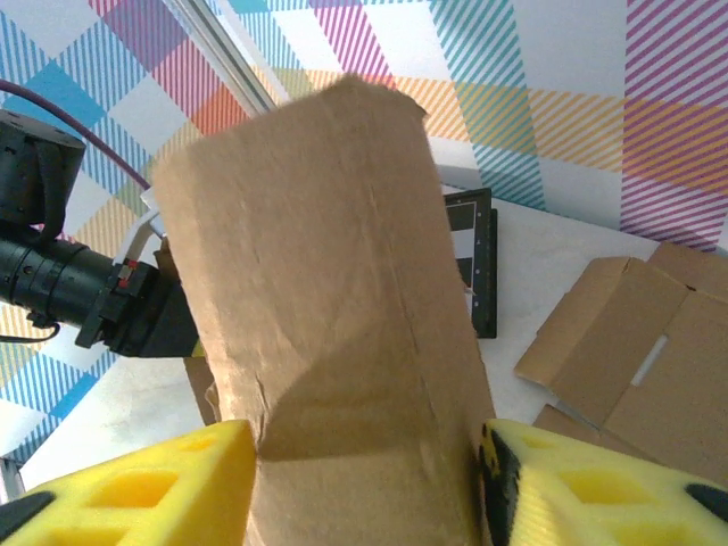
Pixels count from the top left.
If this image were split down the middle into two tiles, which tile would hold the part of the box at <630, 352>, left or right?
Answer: Right
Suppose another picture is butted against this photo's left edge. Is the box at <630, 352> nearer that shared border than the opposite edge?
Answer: No
